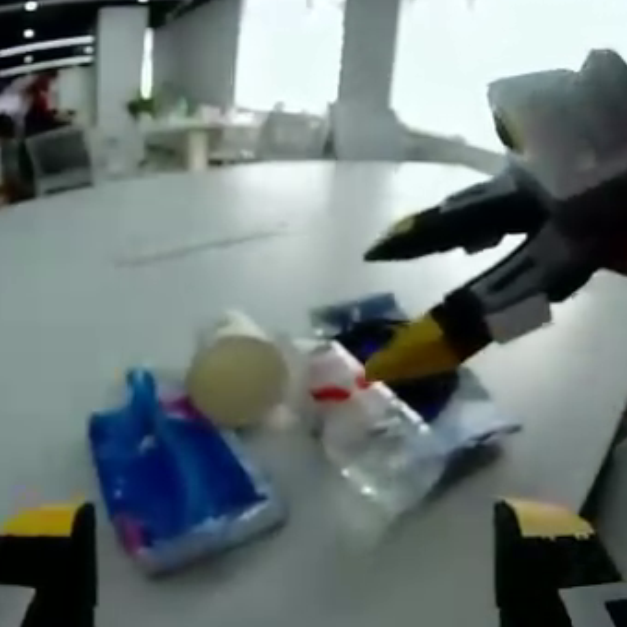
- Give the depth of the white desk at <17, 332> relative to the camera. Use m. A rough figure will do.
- ~0.36 metres
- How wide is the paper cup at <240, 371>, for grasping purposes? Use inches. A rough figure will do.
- ~3 inches
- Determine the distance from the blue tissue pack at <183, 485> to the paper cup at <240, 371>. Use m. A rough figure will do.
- ~0.09 metres
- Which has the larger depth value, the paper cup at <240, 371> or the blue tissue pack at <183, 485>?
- The paper cup
